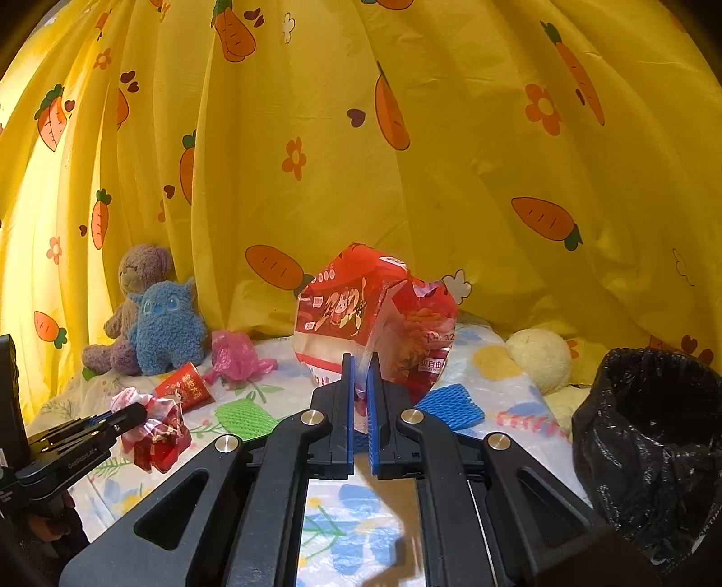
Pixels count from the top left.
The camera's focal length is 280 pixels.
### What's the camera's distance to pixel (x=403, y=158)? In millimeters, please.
378 mm

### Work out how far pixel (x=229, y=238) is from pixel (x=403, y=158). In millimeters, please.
366 mm

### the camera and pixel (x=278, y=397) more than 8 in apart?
yes

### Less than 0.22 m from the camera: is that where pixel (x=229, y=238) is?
no

